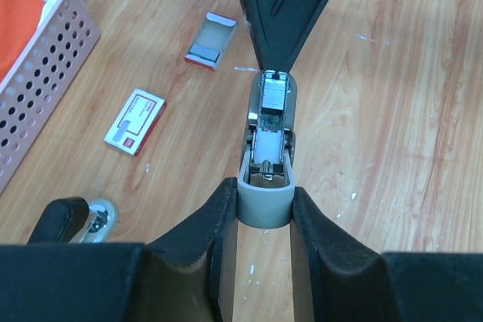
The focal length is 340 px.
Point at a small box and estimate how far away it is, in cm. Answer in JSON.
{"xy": [132, 128], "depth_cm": 36.1}
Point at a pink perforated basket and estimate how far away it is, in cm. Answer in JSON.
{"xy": [35, 84], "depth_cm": 33.9}
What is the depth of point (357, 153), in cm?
36.0
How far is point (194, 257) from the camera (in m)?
0.07
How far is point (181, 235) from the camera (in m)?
0.09
